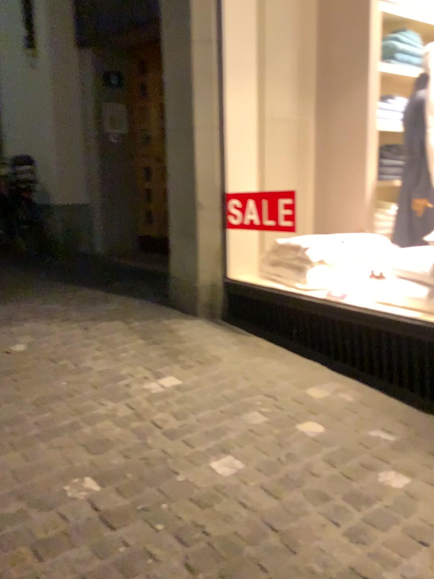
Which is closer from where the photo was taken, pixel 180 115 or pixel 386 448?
pixel 386 448

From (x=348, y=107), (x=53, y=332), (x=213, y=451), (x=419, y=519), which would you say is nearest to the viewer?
(x=419, y=519)

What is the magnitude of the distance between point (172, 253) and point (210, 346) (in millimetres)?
825

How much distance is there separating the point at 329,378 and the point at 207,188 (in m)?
1.61

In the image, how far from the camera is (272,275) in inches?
138

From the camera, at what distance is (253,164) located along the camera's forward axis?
13.1 ft

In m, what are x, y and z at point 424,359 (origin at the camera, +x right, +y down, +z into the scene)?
(0.99, 0.33, 2.69)

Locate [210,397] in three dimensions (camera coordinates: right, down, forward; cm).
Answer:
(-3, 52, 274)

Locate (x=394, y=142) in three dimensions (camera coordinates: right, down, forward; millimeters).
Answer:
(1510, -1247, 4745)

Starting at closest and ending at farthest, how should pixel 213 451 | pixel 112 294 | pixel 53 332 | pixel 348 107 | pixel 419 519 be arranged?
pixel 419 519 → pixel 213 451 → pixel 53 332 → pixel 348 107 → pixel 112 294

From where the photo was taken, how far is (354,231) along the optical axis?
4.36 meters

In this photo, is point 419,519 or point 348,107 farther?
point 348,107

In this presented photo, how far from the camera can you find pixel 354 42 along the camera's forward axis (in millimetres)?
3971

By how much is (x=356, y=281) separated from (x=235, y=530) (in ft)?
5.63

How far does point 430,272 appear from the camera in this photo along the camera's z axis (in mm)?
2834

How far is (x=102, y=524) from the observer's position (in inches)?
72.9

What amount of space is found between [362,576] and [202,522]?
522 millimetres

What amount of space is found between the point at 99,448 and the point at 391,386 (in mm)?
1484

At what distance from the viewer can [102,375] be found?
9.78ft

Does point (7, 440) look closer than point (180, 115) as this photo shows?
Yes

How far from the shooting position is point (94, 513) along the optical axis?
1.90 metres

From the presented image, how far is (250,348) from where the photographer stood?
336 centimetres

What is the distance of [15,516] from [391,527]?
1220 millimetres
